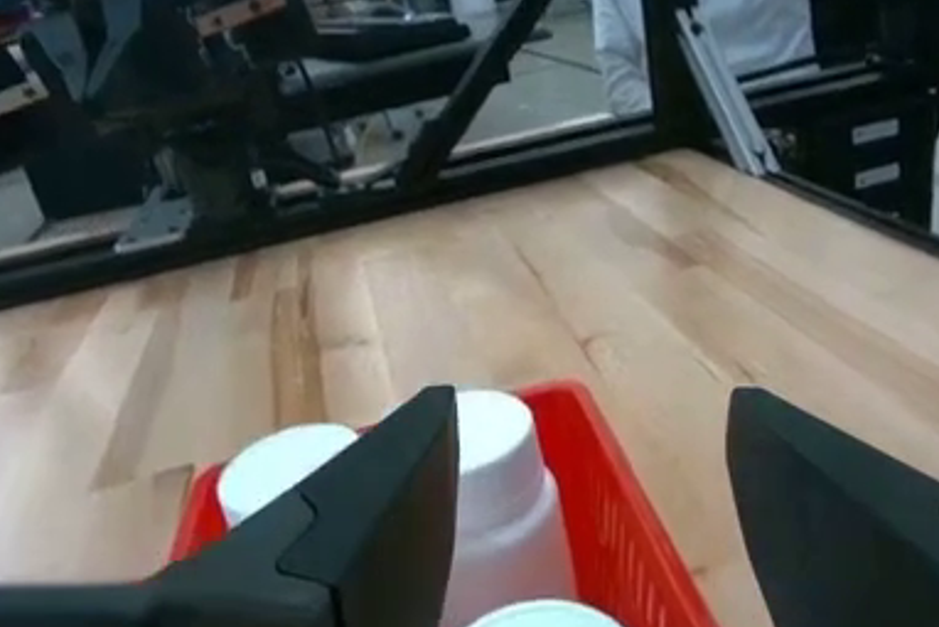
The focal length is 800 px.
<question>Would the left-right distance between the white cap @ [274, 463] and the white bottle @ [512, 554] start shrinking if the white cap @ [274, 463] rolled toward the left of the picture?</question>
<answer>no</answer>
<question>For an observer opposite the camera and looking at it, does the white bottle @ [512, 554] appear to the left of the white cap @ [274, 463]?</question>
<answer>yes</answer>
